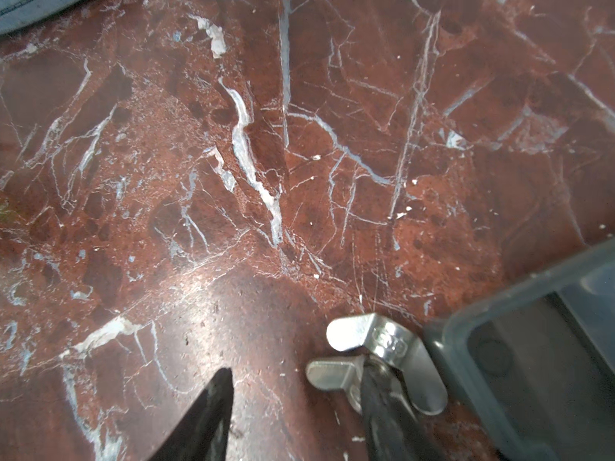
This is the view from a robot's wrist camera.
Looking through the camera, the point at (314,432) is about 4.9 inches away.
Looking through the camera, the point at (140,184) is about 6.8 inches away.
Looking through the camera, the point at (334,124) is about 6.6 inches away.
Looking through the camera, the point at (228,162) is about 6.7 inches away.
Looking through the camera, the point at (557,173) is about 5.7 inches away.
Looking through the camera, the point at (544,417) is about 4.6 inches away.
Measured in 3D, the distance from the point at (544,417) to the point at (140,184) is 9.7 inches.
